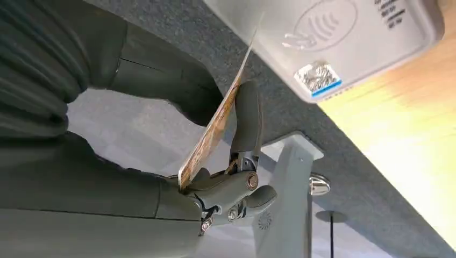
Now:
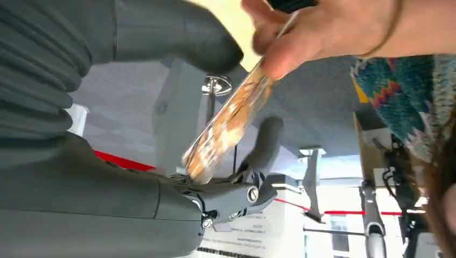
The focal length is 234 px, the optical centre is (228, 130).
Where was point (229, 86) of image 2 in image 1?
[327, 186]
